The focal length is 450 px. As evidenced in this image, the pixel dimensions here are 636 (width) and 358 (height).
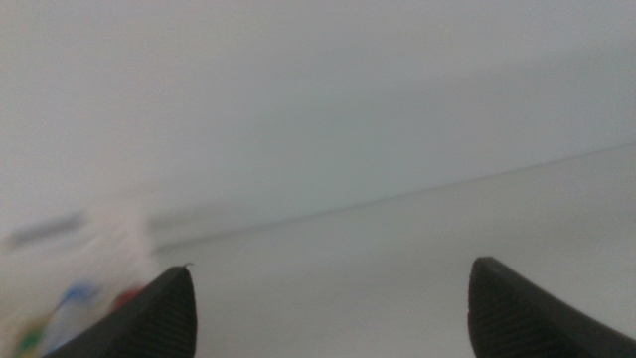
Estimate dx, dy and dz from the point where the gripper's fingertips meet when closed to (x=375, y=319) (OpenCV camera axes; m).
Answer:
(0.057, 0.120, 0.366)

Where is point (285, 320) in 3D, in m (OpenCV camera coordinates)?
(-0.036, 0.157, 0.499)

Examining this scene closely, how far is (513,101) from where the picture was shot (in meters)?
0.642

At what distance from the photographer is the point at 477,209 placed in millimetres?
624

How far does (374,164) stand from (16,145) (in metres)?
0.442

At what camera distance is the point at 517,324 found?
0.095 meters

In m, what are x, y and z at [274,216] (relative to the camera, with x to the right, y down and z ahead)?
(-0.063, 0.054, 0.653)

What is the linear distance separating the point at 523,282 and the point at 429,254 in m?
0.475

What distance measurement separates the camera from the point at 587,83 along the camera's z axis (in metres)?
0.652

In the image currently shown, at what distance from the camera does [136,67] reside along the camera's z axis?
0.500m

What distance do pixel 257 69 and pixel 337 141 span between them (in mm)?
149

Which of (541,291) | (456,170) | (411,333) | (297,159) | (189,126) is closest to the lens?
(541,291)

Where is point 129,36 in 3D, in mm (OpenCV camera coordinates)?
(-202, -152, 484)

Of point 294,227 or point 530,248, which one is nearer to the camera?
point 530,248

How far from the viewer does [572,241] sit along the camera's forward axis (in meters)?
0.549

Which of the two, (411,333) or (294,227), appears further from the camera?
(294,227)

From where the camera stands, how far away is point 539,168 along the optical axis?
684mm

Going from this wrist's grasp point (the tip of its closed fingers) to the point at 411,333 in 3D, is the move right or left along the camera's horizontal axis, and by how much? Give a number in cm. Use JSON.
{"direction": "right", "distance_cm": 9.2}

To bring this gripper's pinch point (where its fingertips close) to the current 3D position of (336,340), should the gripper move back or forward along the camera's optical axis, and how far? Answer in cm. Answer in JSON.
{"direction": "forward", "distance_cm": 35.1}

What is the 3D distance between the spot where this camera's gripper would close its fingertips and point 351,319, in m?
0.391

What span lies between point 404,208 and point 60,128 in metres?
0.447

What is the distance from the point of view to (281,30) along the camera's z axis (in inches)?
20.36

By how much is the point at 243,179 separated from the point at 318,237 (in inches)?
5.03

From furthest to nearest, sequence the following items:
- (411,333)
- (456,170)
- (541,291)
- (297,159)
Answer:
(456,170), (297,159), (411,333), (541,291)

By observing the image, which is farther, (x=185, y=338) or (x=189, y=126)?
(x=189, y=126)

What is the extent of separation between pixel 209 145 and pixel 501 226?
1.282ft

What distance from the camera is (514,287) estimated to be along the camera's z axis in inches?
3.86
